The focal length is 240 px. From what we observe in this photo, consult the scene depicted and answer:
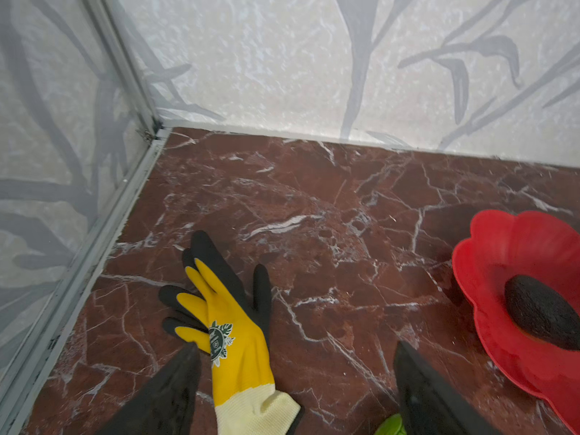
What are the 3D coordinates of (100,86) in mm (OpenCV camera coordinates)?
(-296, -191, 390)

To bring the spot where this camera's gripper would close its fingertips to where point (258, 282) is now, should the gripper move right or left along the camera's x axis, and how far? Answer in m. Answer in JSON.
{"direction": "left", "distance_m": 0.038}

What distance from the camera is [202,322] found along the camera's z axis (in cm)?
26.7

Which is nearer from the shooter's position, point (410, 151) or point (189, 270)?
point (189, 270)

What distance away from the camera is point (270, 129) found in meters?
0.502

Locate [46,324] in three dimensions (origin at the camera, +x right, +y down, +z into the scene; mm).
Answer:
(-313, 129, 325)

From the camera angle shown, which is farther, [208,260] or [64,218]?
[64,218]

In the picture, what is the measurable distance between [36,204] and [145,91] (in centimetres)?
24.5

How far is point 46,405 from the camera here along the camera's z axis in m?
0.243

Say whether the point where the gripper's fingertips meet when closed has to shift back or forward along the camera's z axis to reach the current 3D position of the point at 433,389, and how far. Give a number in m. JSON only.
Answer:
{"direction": "back", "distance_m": 0.027}

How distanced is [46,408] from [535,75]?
757mm

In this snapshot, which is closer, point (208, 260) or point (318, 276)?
point (208, 260)

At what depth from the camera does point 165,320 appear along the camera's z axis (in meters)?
0.272

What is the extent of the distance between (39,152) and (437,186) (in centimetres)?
58.3

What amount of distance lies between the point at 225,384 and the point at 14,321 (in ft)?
0.921

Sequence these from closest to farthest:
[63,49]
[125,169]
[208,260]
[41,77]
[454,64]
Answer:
1. [208,260]
2. [41,77]
3. [63,49]
4. [454,64]
5. [125,169]

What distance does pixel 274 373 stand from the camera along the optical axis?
26.4cm

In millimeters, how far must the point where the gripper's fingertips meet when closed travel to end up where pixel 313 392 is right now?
204

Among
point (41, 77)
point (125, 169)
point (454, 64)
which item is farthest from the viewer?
point (125, 169)

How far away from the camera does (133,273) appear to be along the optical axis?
0.315 meters

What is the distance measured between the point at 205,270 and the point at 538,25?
0.548m

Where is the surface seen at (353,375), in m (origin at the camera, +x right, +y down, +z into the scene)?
(0.070, 0.162, 0.267)

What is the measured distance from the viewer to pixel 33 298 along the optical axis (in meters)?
0.320

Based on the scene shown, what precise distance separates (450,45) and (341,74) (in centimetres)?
16.5

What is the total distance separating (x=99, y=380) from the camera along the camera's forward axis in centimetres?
25.5

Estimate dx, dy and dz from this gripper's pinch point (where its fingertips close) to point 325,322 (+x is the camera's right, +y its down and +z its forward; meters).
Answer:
(0.042, 0.068, 0.200)

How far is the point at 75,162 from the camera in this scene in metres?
0.363
